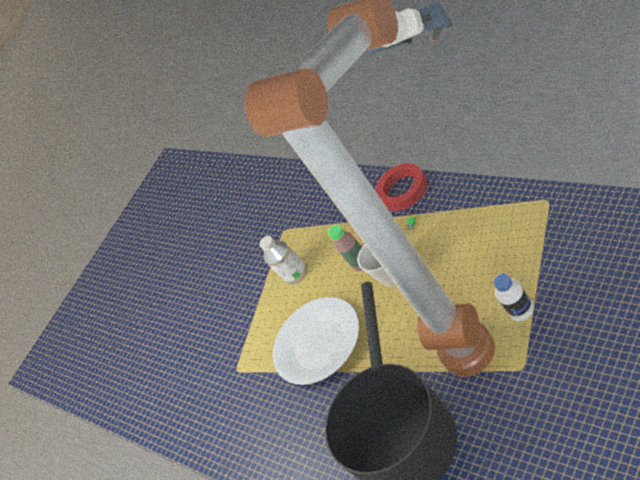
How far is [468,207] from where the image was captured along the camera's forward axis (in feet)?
5.885

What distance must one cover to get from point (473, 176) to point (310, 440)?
0.639m

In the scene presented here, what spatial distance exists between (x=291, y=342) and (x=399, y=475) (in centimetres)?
47.1

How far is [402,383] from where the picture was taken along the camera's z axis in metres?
1.562

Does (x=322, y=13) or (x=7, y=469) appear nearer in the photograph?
(x=7, y=469)

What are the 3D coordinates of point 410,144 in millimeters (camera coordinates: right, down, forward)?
(312, -329, 3025)

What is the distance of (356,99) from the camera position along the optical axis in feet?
10.927

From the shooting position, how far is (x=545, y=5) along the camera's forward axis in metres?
3.087

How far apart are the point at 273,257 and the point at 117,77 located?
289.4 cm

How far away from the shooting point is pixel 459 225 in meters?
1.777

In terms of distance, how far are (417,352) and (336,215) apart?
1.491ft

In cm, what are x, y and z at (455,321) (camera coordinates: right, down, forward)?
(22.8, 13.7, 147.9)

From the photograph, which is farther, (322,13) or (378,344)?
(322,13)

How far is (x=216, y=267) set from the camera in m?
2.096

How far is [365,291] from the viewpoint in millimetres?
1607

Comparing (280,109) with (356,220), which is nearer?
(280,109)

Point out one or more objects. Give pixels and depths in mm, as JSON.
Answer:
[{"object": "bottle", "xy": [283, 260], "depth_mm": 1866}]

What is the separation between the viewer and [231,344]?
1.916 meters
